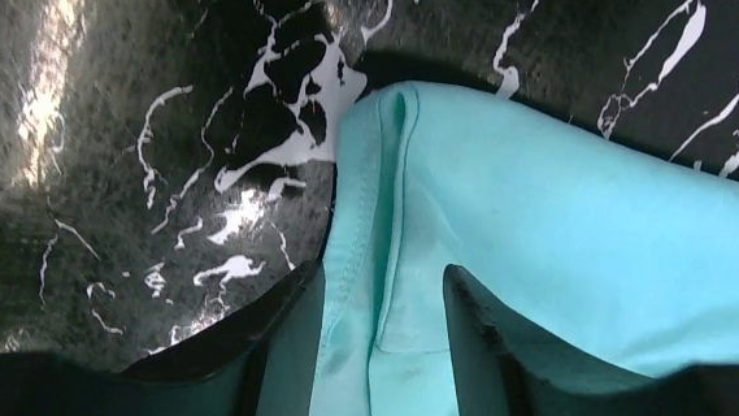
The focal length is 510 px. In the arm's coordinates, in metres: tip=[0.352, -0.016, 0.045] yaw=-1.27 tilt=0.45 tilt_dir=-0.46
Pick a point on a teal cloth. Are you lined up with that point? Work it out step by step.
Teal cloth: at (661, 265)
Where the gripper would land: (358, 227)
Error right in the image ≈ 0.149 m
Error up in the image ≈ -0.050 m
Image right, in the arm's axes = (cos(yaw), sin(yaw)) = (cos(-1.27), sin(-1.27)) = (0.296, -0.955)
Image up, in the arm's axes = (-sin(yaw), cos(yaw)) = (0.955, 0.296)
Move = error right × image right + error up × image up = 0.149 × (0.296, -0.955) + (-0.050) × (0.955, 0.296) = (-0.004, -0.157) m
New position = tip + move = (0.352, -0.016) + (-0.004, -0.157) = (0.348, -0.173) m
Length of the move = √((-0.004)² + (-0.157)²) = 0.157 m
Lined up (within 0.02 m)? 0.157 ≥ 0.02, so no
